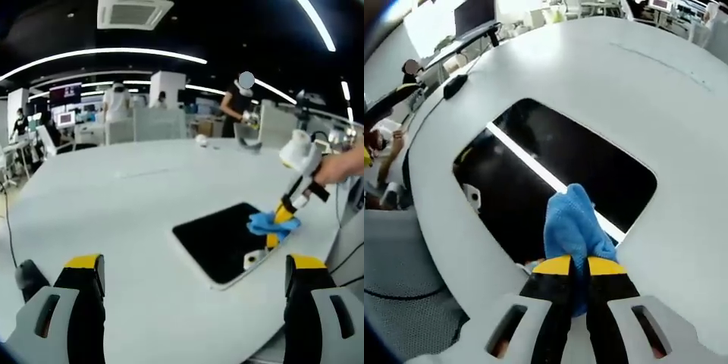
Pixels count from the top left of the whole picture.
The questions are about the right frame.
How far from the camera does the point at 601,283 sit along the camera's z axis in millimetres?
67

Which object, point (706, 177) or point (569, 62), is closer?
point (706, 177)

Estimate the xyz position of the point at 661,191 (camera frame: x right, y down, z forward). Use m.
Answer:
(0.115, 0.009, 0.130)

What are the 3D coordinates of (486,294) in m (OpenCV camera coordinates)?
(-0.071, 0.120, 0.136)

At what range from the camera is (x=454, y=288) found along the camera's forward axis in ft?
0.48

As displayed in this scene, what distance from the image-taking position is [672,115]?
0.523ft

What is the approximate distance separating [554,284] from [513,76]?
1.176 feet

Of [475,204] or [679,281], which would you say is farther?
[475,204]

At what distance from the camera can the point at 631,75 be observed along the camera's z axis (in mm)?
210

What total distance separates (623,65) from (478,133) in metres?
0.29

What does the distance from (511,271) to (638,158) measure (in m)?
0.18

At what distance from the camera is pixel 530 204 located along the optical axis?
0.16 metres

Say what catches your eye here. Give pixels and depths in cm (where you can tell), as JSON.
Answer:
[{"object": "blue cloth", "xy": [575, 227], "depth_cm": 11.6}, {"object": "mirror", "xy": [547, 144]}, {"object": "table", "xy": [699, 152], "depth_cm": 13.1}]

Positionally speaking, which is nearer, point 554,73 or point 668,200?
point 668,200

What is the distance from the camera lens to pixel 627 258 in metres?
0.12

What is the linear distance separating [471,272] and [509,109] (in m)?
0.23

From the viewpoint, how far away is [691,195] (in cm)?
11.8

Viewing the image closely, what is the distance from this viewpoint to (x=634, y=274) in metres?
0.11
